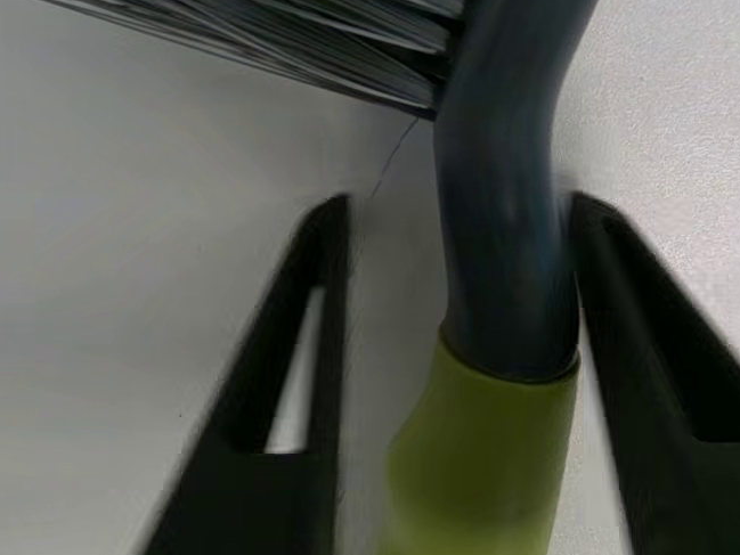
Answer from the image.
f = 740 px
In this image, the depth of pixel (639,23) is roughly 0.12 metres.
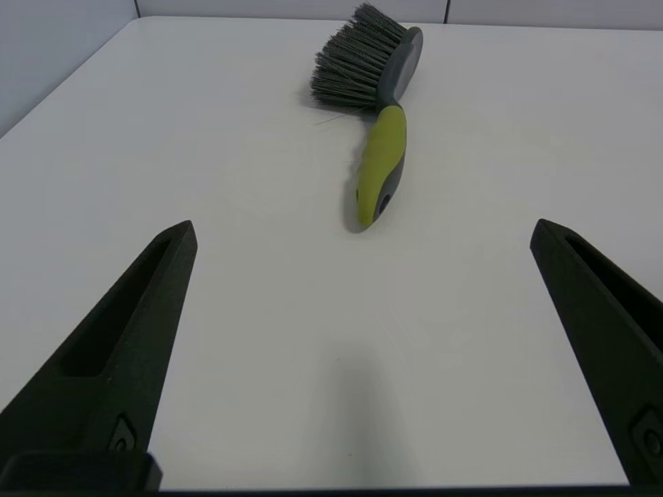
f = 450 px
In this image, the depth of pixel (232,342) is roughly 0.22 metres.
